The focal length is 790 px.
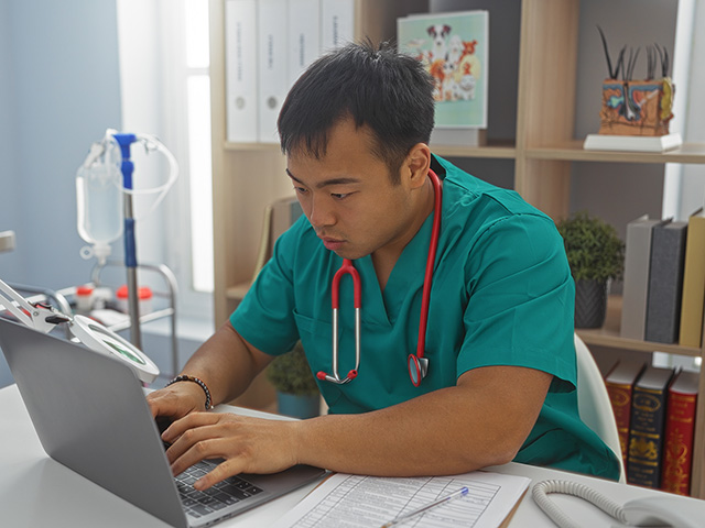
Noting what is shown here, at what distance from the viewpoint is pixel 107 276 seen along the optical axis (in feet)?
9.99

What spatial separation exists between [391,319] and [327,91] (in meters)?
0.38

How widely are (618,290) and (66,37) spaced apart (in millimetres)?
2076

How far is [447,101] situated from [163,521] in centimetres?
131

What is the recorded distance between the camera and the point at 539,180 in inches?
76.9

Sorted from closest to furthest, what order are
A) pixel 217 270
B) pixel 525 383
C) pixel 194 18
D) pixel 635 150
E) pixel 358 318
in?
pixel 525 383 → pixel 358 318 → pixel 635 150 → pixel 217 270 → pixel 194 18

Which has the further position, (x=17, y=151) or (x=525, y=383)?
(x=17, y=151)

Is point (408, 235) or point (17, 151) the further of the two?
point (17, 151)

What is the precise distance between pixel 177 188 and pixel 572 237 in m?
1.61

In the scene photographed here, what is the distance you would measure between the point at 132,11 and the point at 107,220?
32.2 inches

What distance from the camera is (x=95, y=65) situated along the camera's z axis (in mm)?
2807

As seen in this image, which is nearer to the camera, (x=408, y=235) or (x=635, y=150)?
(x=408, y=235)

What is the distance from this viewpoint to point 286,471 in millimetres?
994

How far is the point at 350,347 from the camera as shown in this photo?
1.31 meters

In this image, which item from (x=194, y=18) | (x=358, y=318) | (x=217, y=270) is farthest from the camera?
(x=194, y=18)

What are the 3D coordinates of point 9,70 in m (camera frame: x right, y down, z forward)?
(-1.29, -0.73, 2.98)

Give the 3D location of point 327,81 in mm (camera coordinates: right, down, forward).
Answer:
(-35, -254, 1105)

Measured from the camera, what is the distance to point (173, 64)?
2.88 metres

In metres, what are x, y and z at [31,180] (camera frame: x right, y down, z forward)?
(-1.23, -0.32, 3.04)

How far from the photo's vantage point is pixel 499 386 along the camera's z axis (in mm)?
1023

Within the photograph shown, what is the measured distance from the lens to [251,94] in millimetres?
2150

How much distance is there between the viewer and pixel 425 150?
1156 mm

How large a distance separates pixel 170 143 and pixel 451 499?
229 centimetres
